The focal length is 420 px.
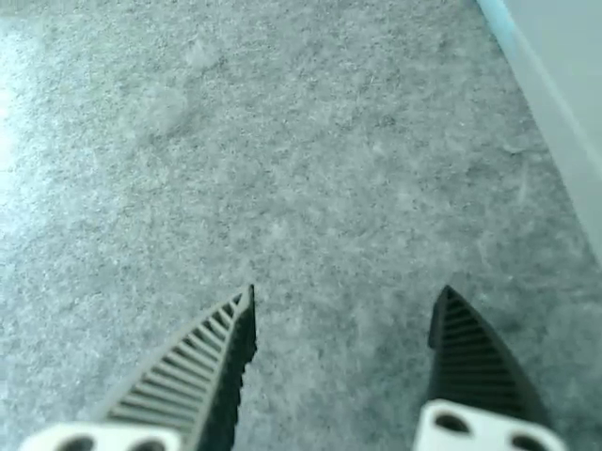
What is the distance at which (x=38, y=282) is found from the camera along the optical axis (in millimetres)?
216

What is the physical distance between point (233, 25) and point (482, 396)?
25.7 cm

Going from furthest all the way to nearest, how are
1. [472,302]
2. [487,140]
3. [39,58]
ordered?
1. [39,58]
2. [487,140]
3. [472,302]

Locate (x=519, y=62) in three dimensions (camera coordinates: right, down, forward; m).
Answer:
(0.102, -0.076, 0.198)

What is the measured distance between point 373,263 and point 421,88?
93mm

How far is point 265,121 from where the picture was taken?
0.738ft

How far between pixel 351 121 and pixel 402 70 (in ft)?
0.125

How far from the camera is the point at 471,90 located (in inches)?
7.86

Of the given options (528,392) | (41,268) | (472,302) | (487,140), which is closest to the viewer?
(528,392)

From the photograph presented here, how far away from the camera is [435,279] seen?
6.53 inches

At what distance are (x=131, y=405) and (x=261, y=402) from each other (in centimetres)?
8.9

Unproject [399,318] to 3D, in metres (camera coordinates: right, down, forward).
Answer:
(0.038, 0.035, 0.163)

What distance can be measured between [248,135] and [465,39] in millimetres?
119

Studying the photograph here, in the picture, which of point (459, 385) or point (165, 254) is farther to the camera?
point (165, 254)

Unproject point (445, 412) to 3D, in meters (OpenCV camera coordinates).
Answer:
(0.025, 0.033, 0.075)

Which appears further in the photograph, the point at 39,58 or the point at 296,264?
the point at 39,58

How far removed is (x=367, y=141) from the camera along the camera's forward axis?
20.2cm

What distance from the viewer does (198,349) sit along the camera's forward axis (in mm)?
99

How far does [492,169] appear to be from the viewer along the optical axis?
0.589 feet

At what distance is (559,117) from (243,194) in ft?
0.469

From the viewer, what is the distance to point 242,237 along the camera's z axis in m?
0.197

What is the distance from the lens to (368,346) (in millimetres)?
162

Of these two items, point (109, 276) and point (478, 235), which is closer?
point (478, 235)
